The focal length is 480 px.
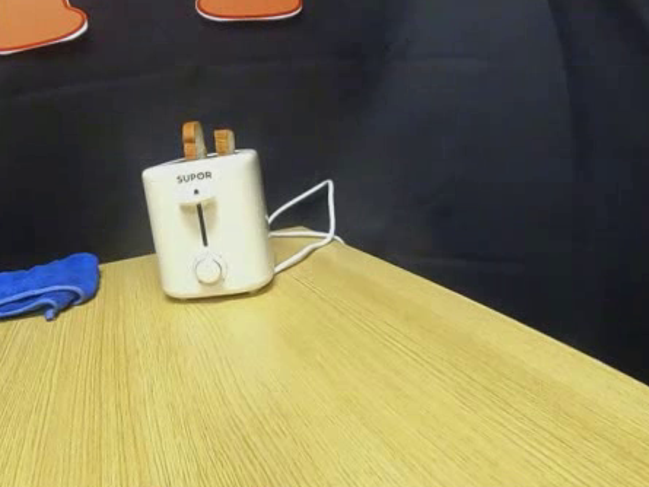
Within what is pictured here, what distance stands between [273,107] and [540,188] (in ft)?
1.427

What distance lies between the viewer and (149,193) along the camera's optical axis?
0.476m

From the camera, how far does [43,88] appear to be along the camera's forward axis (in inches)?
21.90

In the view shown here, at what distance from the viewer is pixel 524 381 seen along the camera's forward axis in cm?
28.3

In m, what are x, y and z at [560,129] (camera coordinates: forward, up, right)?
(0.636, 0.205, 0.375)

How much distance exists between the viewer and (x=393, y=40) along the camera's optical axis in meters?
0.711

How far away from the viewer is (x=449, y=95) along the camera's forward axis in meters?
0.698

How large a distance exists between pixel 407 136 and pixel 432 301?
0.393 metres

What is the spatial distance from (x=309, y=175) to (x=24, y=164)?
1.475 ft

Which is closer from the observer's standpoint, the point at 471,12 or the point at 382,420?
the point at 382,420

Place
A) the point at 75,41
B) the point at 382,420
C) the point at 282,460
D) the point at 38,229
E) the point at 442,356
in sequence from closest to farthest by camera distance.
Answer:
the point at 282,460 < the point at 382,420 < the point at 442,356 < the point at 75,41 < the point at 38,229

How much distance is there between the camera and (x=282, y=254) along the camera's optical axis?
0.642 metres

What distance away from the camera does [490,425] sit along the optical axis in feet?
0.790

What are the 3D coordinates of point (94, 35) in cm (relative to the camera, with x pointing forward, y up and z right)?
(56.3, 36.1, -30.6)

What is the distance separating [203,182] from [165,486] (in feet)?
1.117

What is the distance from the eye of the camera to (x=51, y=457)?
0.216 meters

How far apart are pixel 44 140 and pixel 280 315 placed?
0.464 metres

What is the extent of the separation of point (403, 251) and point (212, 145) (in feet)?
1.186

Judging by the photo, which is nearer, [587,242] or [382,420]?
[382,420]

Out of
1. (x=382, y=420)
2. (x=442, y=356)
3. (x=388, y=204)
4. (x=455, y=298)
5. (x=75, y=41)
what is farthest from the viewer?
(x=388, y=204)

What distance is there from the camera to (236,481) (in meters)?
0.205

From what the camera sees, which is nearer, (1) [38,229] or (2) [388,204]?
(1) [38,229]

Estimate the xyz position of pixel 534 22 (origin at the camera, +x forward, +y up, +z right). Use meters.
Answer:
(0.606, 0.398, 0.360)
